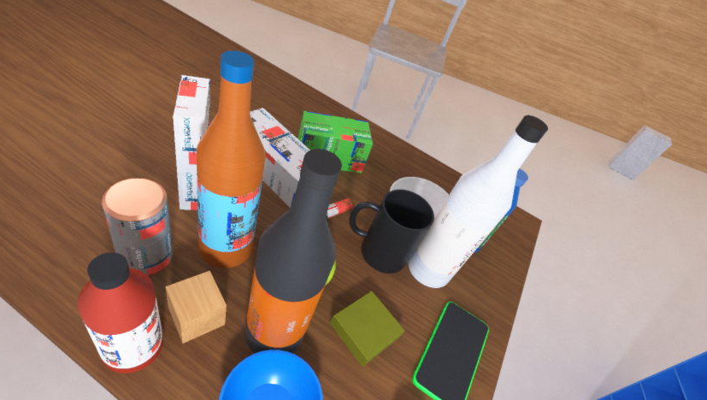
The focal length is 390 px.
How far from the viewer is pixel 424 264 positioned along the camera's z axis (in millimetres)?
601

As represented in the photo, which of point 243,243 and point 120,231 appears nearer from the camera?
point 120,231

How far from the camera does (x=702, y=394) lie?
1174mm

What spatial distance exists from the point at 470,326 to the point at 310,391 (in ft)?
0.87

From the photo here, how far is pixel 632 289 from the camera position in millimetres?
2041

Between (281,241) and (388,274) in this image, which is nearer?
(281,241)

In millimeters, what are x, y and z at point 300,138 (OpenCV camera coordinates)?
(-99, -115, 728)

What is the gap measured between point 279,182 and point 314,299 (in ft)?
0.98

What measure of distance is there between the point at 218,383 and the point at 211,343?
0.161ft

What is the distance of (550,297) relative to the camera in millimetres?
1849

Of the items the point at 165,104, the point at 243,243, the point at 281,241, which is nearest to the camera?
the point at 281,241

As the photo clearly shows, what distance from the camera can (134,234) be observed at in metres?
0.44

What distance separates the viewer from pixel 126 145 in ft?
2.14

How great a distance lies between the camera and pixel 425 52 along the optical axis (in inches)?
88.68

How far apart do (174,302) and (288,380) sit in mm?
162

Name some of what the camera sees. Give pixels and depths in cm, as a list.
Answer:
- bottle (120, 314): 35.1 cm
- phone (451, 356): 54.2 cm

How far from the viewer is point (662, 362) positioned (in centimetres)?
175.9

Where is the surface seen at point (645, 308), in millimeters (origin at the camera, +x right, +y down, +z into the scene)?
(1479, 552, 1968)
